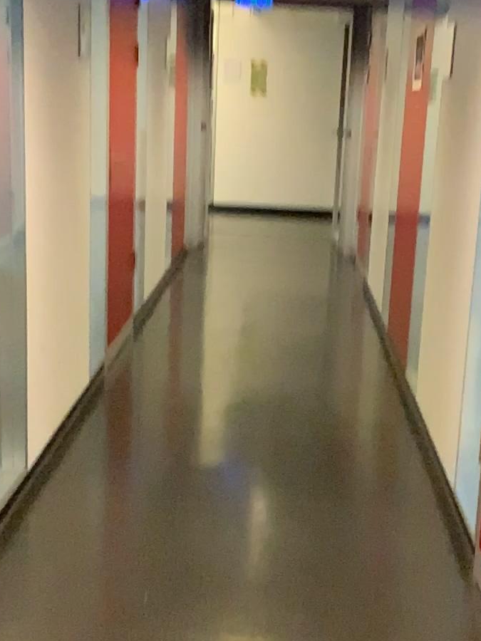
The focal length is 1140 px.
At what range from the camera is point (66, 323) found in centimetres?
441

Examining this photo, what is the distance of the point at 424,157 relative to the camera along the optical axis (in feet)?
15.6

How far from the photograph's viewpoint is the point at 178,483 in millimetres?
4225

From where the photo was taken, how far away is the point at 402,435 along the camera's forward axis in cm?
471

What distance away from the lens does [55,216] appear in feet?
13.6

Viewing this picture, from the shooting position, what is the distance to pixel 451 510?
3.92 metres

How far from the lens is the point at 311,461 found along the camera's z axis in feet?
14.8

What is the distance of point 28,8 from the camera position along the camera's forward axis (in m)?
3.79

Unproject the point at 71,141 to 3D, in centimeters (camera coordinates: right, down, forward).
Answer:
(-63, -67, 432)

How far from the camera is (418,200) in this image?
480 cm

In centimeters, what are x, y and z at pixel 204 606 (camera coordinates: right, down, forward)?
(-10, 82, 323)
